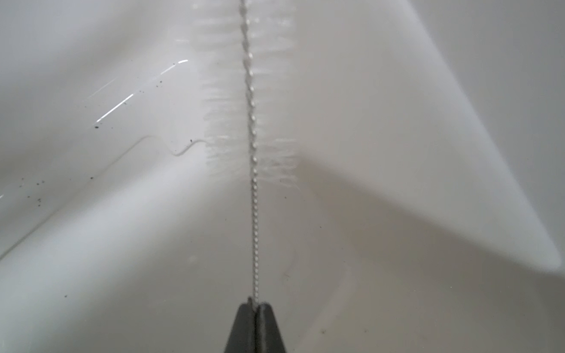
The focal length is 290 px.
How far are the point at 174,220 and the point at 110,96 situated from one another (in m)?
0.072

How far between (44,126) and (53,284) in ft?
0.239

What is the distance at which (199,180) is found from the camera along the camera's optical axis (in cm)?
16.6

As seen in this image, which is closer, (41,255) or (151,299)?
(41,255)

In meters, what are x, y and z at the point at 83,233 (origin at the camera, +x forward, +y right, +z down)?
(0.140, -0.101, 0.027)

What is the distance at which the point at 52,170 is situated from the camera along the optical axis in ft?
0.437

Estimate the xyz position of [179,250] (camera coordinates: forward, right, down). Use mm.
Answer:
(161, -59, 39)

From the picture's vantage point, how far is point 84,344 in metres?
0.141

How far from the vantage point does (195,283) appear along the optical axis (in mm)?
165

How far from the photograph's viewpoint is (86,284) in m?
0.141

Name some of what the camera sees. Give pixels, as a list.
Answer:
- thin brush (247, 54)

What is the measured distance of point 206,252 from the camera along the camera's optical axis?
167mm

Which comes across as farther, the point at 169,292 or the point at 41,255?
the point at 169,292

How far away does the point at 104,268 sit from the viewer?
14.4cm

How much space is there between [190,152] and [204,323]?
0.092 meters

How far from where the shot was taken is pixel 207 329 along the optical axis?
16.8 centimetres

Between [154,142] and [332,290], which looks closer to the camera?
[154,142]

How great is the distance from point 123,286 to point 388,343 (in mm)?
145
